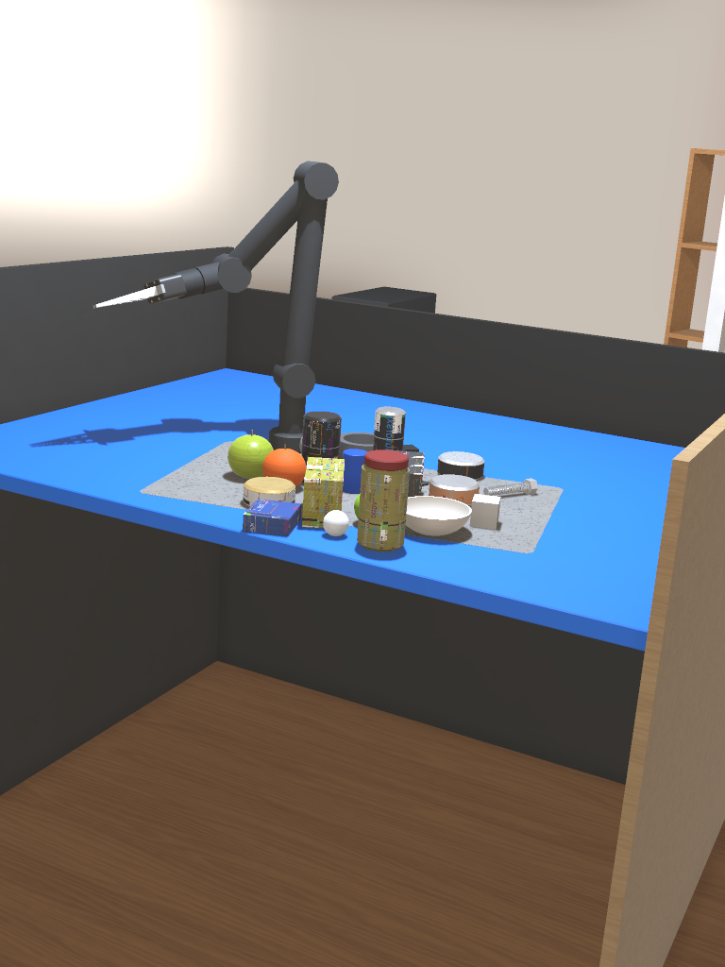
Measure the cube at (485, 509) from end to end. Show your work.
True size ≈ 5.2 cm
Opposite edges: (483, 527), (487, 495)
Size in pixels = √((487 - 483)² + (527 - 495)²) = 32 px
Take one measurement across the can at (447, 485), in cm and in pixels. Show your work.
True size ≈ 8.3 cm
Opposite edges: (429, 481), (477, 493)
Size in pixels = √((477 - 429)² + (493 - 481)²) = 49 px
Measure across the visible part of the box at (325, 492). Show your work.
True size ≈ 5.8 cm
Opposite edges: (304, 491), (342, 494)
Size in pixels = √((342 - 304)² + (494 - 491)²) = 38 px
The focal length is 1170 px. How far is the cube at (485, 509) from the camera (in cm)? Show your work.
Distance from the camera = focal length · true size / size in pixels = 1170 · 5.2 / 32 = 190.1 cm
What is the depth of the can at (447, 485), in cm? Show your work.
Distance from the camera = focal length · true size / size in pixels = 1170 · 8.3 / 49 = 198.2 cm
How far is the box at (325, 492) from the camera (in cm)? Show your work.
Distance from the camera = focal length · true size / size in pixels = 1170 · 5.8 / 38 = 178.6 cm
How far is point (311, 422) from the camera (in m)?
1.992
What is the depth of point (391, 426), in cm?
201.6
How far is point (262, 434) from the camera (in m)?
2.346
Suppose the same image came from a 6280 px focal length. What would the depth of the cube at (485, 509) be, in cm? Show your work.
Distance from the camera = focal length · true size / size in pixels = 6280 · 5.2 / 32 = 1020.5 cm
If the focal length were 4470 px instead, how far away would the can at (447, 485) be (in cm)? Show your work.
Distance from the camera = focal length · true size / size in pixels = 4470 · 8.3 / 49 = 757.2 cm
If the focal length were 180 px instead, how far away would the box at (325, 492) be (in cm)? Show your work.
Distance from the camera = focal length · true size / size in pixels = 180 · 5.8 / 38 = 27.5 cm
